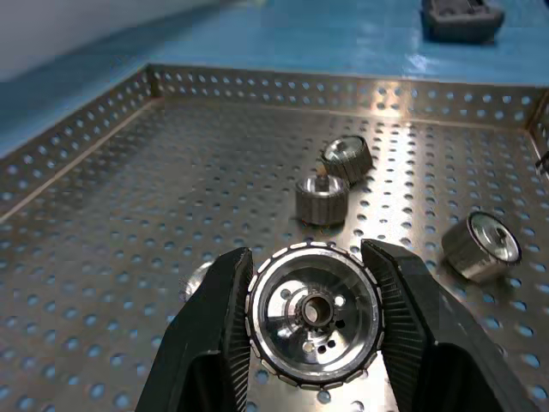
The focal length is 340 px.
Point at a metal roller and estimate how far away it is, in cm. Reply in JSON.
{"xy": [481, 248], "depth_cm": 18.4}
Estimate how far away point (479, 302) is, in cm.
18.5
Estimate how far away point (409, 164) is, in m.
0.276
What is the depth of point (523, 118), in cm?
30.0
